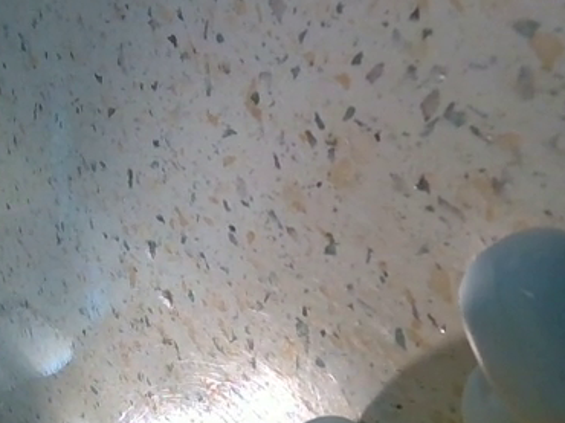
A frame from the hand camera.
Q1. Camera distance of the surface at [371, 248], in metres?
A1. Estimated at 0.083 metres.

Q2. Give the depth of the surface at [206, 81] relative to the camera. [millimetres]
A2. 103 millimetres from the camera.

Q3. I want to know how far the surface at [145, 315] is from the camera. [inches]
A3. Somewhere near 5.6 inches.

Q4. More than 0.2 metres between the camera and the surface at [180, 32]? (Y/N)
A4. N

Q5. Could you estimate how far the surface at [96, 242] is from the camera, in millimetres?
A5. Roughly 152 millimetres from the viewpoint.

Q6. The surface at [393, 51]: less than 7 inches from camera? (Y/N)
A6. Y

